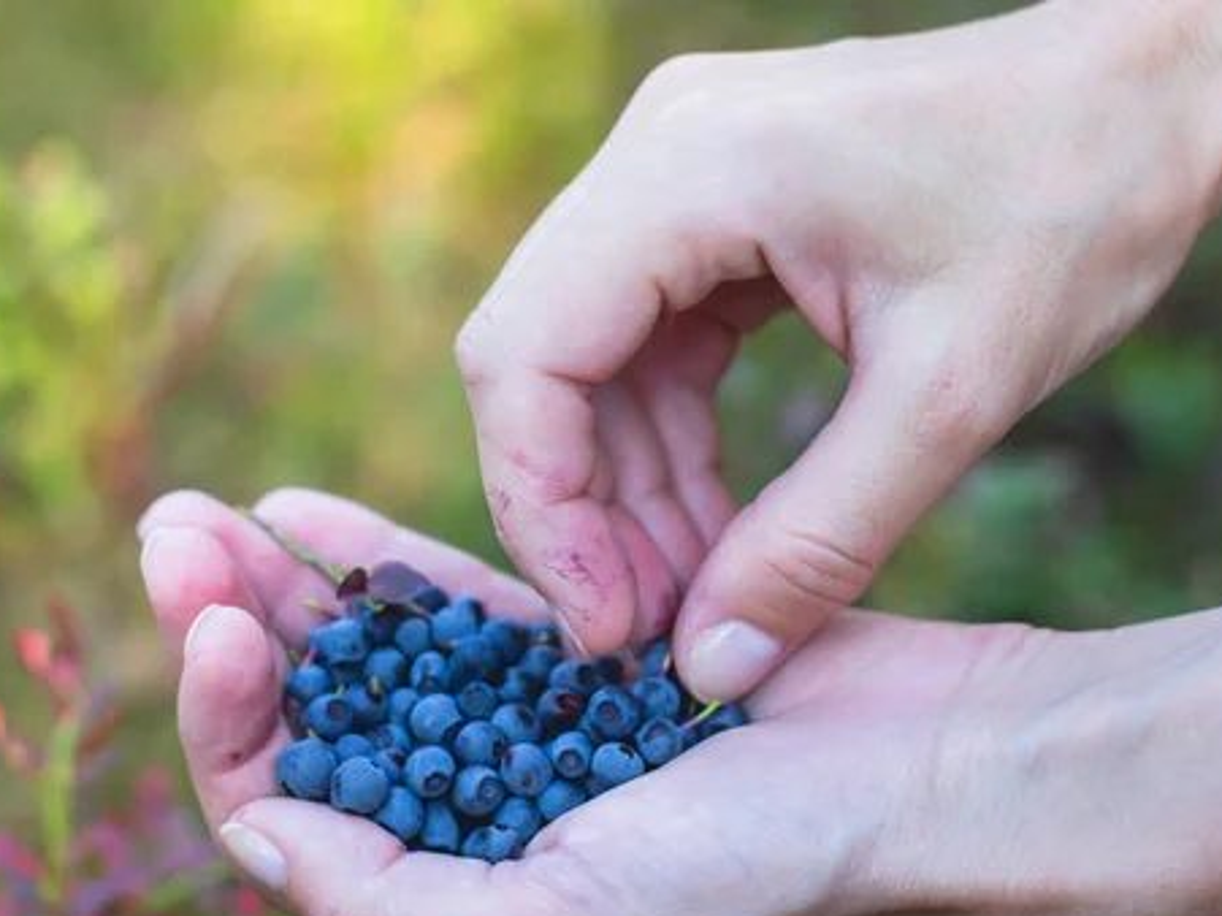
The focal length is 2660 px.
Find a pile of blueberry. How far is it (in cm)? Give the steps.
Pixel: (472, 719)
Edges: (288, 703), (743, 724)
Span in pixels = √((743 - 288)² + (724 - 703)²) = 455 px
Real span ≈ 7.7 cm
Distance from the camera = focal length · real span / span in pixels = 2660 · 7.7 / 455 = 45.0 cm
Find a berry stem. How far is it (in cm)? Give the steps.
Pixel: (299, 551)
Edges: (237, 510), (345, 578)
Span in pixels = √((345 - 237)² + (578 - 510)²) = 128 px
Real span ≈ 2.2 cm
Distance from the camera = focal length · real span / span in pixels = 2660 · 2.2 / 128 = 45.7 cm
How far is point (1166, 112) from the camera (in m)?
0.470
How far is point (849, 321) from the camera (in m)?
0.454
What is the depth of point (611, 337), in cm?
45.0
